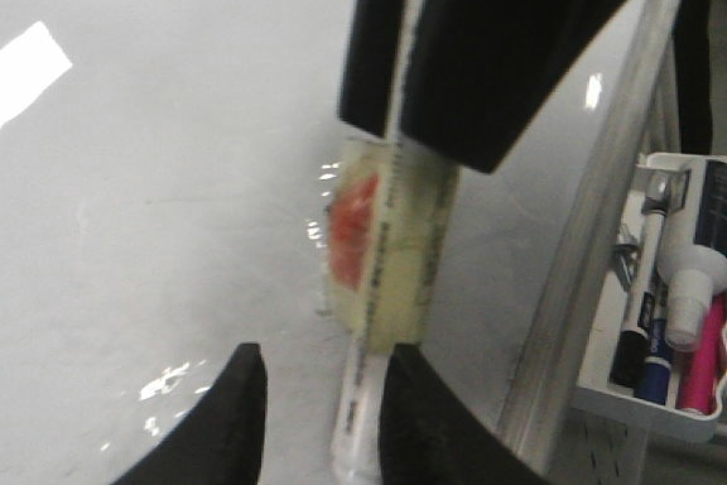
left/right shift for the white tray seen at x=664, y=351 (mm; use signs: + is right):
+202
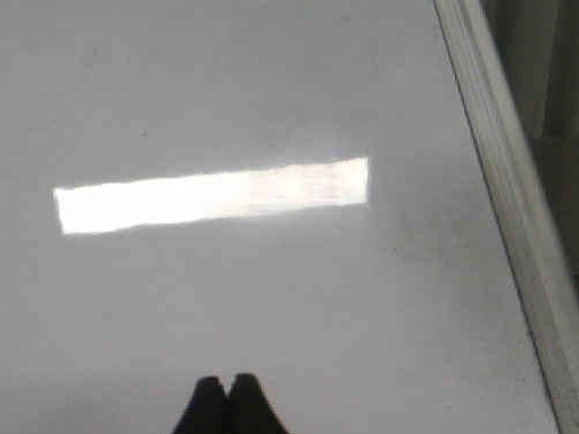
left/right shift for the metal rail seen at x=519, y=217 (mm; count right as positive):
+110
